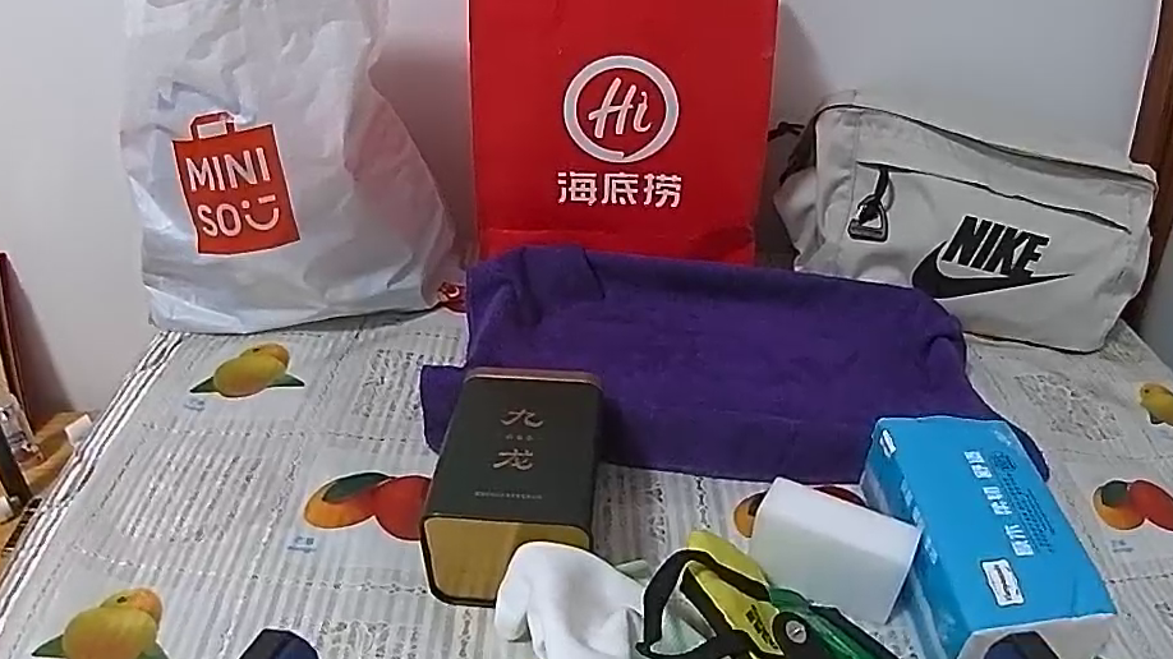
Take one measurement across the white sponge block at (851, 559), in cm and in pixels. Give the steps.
Actual span ≈ 8.2 cm
Opposite edges: (754, 521), (905, 581)
Apparent span = √((905 - 754)² + (581 - 521)²) = 162 px
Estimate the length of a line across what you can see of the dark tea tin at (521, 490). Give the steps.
Actual span ≈ 7.7 cm
Opposite edges: (431, 485), (594, 495)
Apparent span = √((594 - 431)² + (495 - 485)²) = 163 px
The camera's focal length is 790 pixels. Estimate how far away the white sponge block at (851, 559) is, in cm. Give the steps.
Distance from the camera = focal length × actual span / apparent span = 790 × 8.2 / 162 = 40.0 cm
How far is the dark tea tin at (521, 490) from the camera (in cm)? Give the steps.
Distance from the camera = focal length × actual span / apparent span = 790 × 7.7 / 163 = 37.3 cm
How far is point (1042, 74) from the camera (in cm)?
69.6
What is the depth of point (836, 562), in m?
0.374
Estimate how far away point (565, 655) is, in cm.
28.7
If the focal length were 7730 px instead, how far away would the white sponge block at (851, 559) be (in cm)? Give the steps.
Distance from the camera = focal length × actual span / apparent span = 7730 × 8.2 / 162 = 391.3 cm
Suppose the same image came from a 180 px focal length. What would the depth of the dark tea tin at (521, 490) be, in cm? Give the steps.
Distance from the camera = focal length × actual span / apparent span = 180 × 7.7 / 163 = 8.5 cm
